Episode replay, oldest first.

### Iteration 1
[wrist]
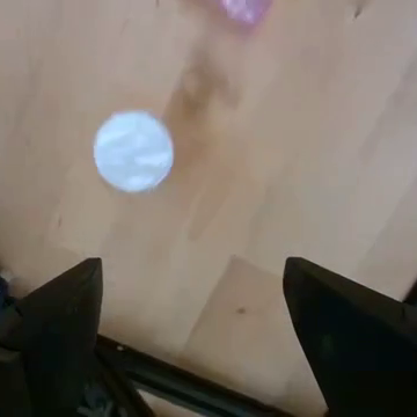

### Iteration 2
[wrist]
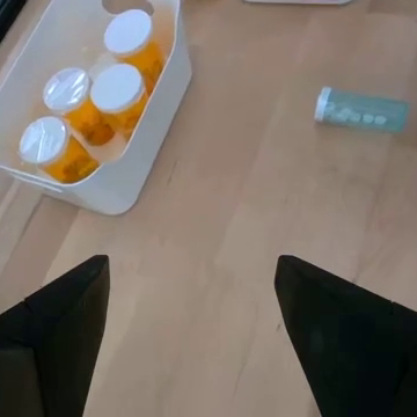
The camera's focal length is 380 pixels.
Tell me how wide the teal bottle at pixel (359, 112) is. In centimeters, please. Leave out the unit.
2.5
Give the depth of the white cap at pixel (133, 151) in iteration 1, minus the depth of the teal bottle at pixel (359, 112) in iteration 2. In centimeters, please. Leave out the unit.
-8.6
